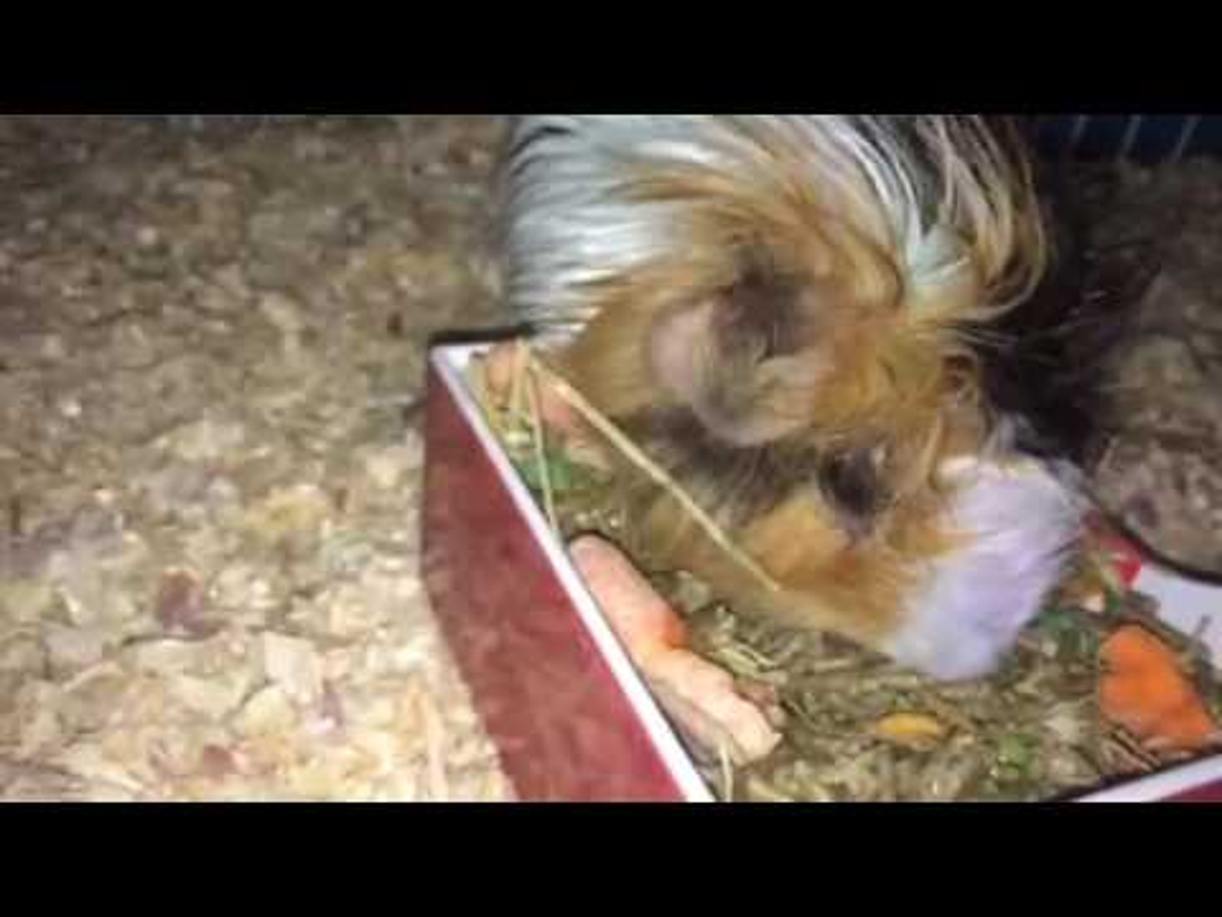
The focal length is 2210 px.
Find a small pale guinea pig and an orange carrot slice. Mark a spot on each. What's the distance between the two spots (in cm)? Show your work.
Small pale guinea pig: at (818, 355), depth ≈ 42.4 cm
Orange carrot slice: at (670, 661), depth ≈ 43.4 cm
Difference in the image plane ≈ 6.6 cm
Depth difference = 43.4 − 42.4 = 1.0 cm
Straight-line distance = √(difference in the image plane² + depth difference²) = √(6.6² + 1.0²) = 6.7 cm
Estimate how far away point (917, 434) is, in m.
0.43
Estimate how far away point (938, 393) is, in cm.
43.2
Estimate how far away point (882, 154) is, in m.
0.45
